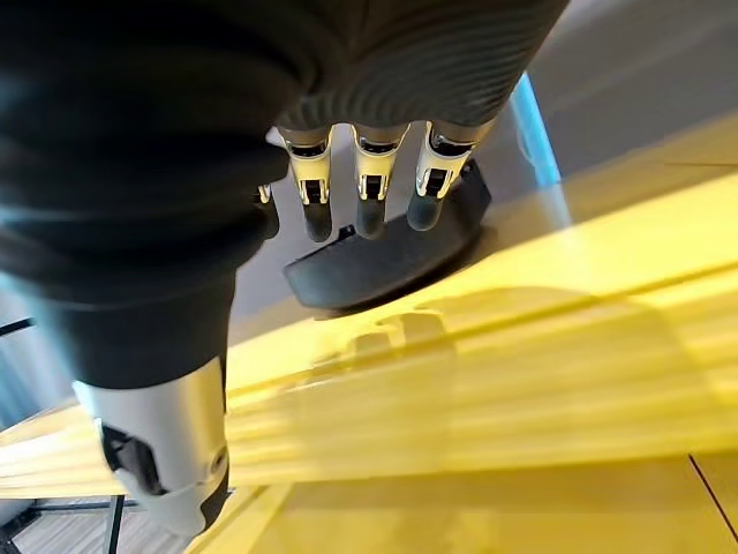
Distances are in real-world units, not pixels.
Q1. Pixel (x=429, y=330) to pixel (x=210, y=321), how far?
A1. roughly 7.5 centimetres

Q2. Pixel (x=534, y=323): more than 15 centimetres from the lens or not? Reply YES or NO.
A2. NO

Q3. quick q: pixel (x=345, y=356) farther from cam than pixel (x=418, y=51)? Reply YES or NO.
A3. YES

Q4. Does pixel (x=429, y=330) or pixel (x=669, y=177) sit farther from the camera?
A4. pixel (x=669, y=177)

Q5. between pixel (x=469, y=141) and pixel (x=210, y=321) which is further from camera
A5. pixel (x=469, y=141)

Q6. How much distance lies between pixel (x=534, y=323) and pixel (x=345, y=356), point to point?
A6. roughly 7.2 centimetres

